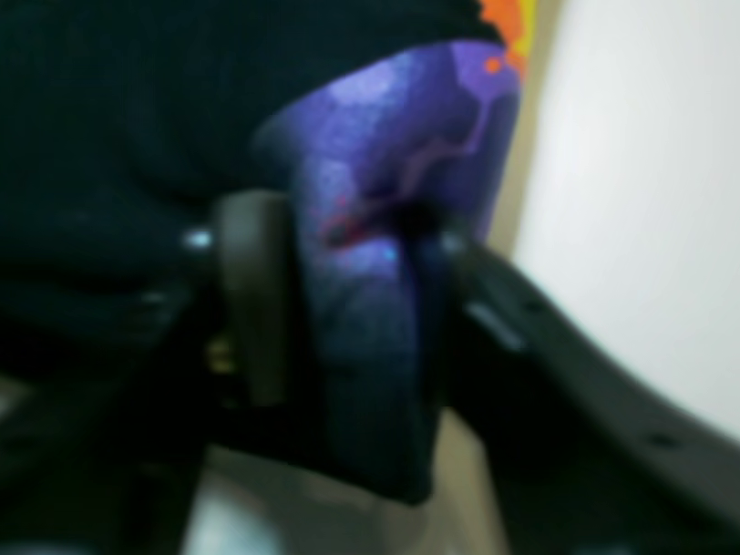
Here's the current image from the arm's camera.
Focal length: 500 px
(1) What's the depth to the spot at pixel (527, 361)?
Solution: Around 0.070 m
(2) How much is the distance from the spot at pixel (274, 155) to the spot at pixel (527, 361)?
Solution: Around 0.060 m
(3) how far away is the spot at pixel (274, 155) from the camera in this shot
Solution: Around 0.097 m
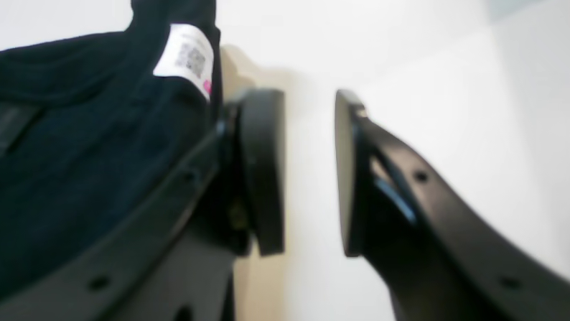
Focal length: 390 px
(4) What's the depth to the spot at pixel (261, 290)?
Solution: Around 0.183 m
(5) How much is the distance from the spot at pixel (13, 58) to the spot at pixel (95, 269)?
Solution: Around 0.235 m
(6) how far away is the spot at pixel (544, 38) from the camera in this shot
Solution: Around 0.231 m
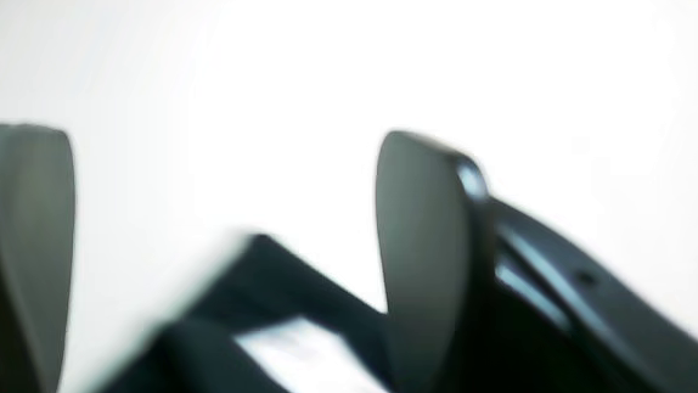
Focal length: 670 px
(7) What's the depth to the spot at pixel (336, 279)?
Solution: Around 0.277 m
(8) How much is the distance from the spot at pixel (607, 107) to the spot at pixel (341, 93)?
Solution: Around 0.127 m
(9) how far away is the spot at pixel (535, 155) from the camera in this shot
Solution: Around 0.327 m
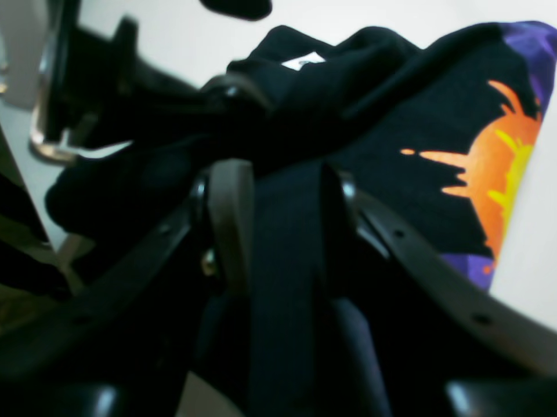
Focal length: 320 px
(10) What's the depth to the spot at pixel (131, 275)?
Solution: Around 0.068 m
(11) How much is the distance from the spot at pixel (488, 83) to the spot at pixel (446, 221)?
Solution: Around 0.075 m
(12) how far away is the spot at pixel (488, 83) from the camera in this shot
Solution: Around 0.146 m
